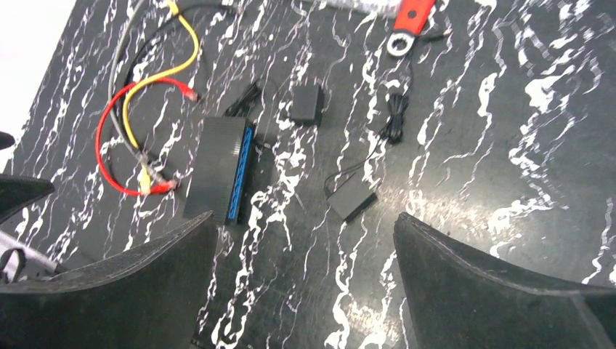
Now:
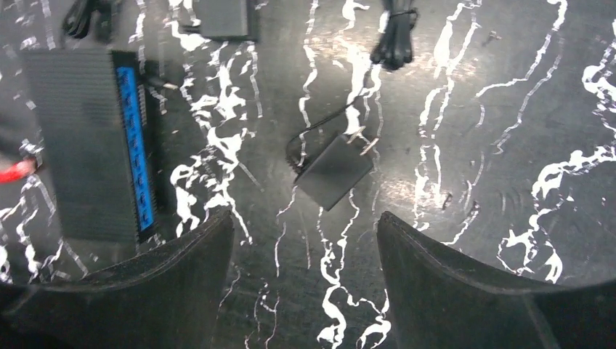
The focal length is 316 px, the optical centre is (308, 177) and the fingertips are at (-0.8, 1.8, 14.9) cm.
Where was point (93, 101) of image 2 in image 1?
[228, 141]
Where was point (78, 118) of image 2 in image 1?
[217, 150]
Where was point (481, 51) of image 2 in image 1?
[444, 137]
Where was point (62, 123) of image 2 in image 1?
[208, 153]
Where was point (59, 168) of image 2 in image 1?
[198, 176]
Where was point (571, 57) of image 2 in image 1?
[499, 143]
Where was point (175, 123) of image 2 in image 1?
[263, 166]
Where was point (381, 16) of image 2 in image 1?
[387, 118]
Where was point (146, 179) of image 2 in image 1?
[239, 190]
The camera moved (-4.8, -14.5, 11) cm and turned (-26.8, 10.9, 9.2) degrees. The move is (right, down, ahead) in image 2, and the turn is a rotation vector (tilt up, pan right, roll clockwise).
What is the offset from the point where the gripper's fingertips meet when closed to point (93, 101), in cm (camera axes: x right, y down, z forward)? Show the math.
Match in image 1: (228, 141)
Lens distortion: small
With the camera's turn undone = (228, 141) rotated by (26.8, -10.9, -9.2) degrees = (117, -17)
Shift in y = -17 − 101 = -118 px
Pixels from centre = -17 − 177 = -194 px
Depth = (focal length × move down − pixels from centre × move ahead) / shift = (316 × (-14.5) − (-194) × 11) / (-118) = (-4582 − (-2134)) / (-118) = -2448 / (-118) = 20.7 cm
Right of the camera ≈ -14.3 cm
Down from the camera ≈ -5.1 cm
From the fingertips = (right, down, depth) − fingertips = (-14.3, -5.1, 20.7) − (-0.8, 1.8, 14.9) = (-13.5, -6.9, 5.8) cm
Between the fingers? no
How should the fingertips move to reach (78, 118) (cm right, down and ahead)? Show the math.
Match in image 1: (217, 150)
Lens distortion: small
With the camera's turn undone = (217, 150) rotated by (26.8, -10.9, -9.2) degrees = (106, -2)
Shift in y = -2 − 118 = -120 px
Pixels from centre = -2 − 177 = -179 px
Depth = (focal length × move down − pixels from centre × move ahead) / shift = (316 × (-14.5) − (-179) × 11) / (-120) = (-4582 − (-1969)) / (-120) = -2613 / (-120) = 21.8 cm
Right of the camera ≈ -16.1 cm
Down from the camera ≈ -4.2 cm
From the fingertips = (right, down, depth) − fingertips = (-16.1, -4.2, 21.8) − (-0.8, 1.8, 14.9) = (-15.3, -6.0, 6.9) cm
Between the fingers? no
